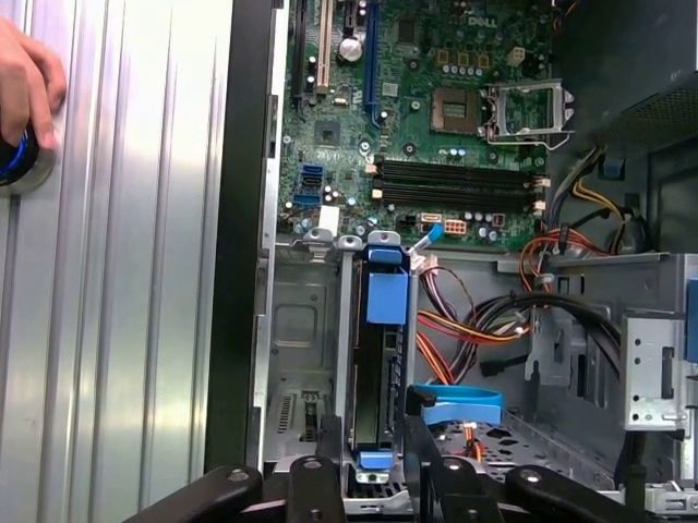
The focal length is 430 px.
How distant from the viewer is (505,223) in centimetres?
37.7

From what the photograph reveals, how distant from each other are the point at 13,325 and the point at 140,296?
0.340 ft

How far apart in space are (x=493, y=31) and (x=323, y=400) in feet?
1.16

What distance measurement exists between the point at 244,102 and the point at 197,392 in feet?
0.85

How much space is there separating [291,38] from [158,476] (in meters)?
0.39

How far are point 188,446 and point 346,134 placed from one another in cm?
29.8

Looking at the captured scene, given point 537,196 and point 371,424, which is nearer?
point 371,424

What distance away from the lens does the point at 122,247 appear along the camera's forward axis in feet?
1.20

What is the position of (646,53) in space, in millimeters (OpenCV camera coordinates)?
(197, -141, 282)

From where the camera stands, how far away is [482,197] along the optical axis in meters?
0.37

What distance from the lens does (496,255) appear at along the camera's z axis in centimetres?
38.6

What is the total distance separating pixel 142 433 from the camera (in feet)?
1.19

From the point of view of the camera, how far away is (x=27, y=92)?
31.8cm

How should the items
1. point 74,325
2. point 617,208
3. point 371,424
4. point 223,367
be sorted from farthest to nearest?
point 74,325 → point 617,208 → point 371,424 → point 223,367

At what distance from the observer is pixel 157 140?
371 mm

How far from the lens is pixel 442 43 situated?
14.88 inches

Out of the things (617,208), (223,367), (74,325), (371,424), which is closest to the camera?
(223,367)

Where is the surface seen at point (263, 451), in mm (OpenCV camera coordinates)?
(-42, 89, 208)

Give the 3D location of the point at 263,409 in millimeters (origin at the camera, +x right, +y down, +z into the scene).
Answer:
(-41, 68, 207)

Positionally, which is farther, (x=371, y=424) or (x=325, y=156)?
(x=325, y=156)

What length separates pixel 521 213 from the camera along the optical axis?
1.236 ft

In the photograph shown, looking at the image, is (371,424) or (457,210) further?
(457,210)

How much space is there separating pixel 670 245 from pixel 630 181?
69mm
